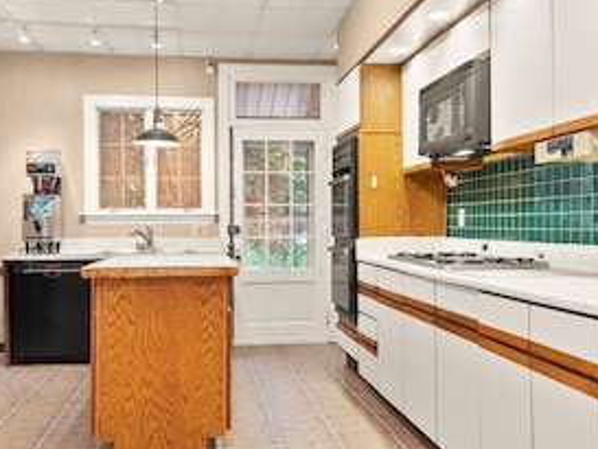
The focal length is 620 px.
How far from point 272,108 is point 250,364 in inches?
98.6

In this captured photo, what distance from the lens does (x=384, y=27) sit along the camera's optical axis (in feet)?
12.9

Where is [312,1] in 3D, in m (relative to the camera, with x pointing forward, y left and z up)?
(4.60, -0.09, 1.66)

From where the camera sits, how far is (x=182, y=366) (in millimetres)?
3081

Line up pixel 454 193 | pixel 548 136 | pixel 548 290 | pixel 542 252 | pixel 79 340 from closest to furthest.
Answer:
pixel 548 290 < pixel 548 136 < pixel 542 252 < pixel 454 193 < pixel 79 340

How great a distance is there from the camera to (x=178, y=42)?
5482mm

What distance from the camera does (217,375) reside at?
10.2ft

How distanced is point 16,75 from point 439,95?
4.08m

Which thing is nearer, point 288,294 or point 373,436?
point 373,436

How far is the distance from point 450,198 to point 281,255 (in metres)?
2.11

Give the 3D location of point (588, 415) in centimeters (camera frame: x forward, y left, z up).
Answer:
(186, -83, -55)

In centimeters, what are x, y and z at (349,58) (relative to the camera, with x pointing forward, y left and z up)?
(485, -38, 130)

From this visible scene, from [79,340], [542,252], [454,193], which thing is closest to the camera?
[542,252]

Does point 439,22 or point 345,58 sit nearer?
point 439,22

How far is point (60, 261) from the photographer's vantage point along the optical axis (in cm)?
526

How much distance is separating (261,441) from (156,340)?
2.73 feet

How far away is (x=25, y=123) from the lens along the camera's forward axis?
18.7ft

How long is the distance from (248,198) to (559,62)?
3799 mm

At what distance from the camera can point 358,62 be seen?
4.56m

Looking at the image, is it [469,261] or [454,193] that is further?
[454,193]

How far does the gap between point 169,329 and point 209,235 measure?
2990mm

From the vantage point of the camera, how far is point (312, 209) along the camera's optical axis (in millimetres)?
6167

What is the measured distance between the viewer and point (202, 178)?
19.6 ft
